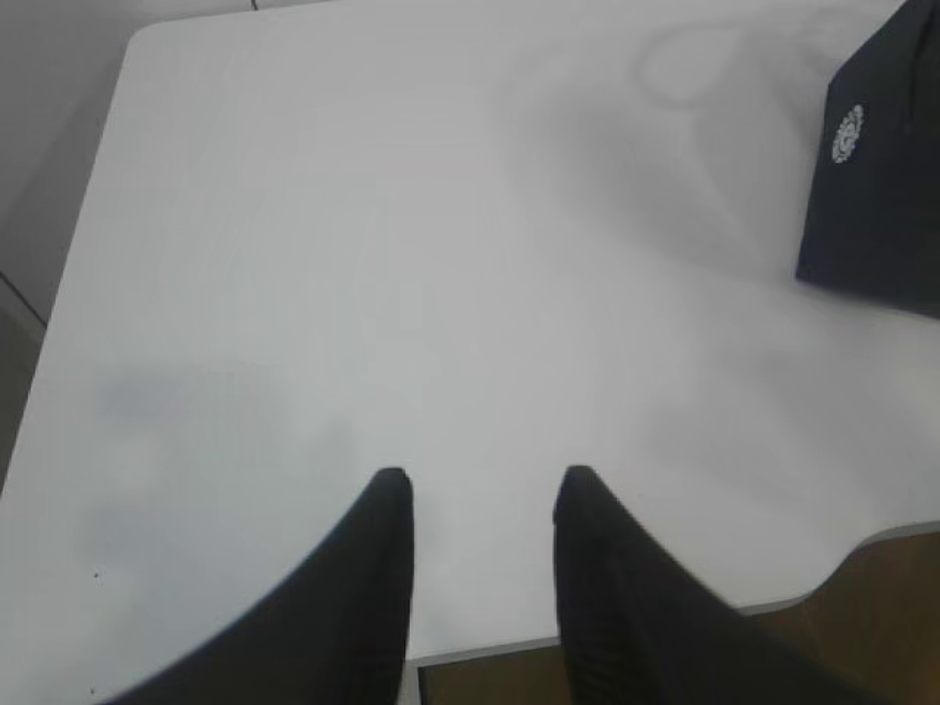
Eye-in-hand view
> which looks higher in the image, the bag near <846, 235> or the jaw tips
In the image, the bag near <846, 235> appears higher than the jaw tips.
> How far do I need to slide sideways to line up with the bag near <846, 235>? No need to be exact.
Compared with the fingertips, the bag near <846, 235> sits off to the side by 21 centimeters to the right.
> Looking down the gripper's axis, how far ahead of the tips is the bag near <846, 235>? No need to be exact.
Only counting the approach direction, the bag near <846, 235> is forward of the fingertip plane by 30 centimeters.
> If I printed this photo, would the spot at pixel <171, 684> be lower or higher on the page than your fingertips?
The spot at pixel <171, 684> is lower in the photo.
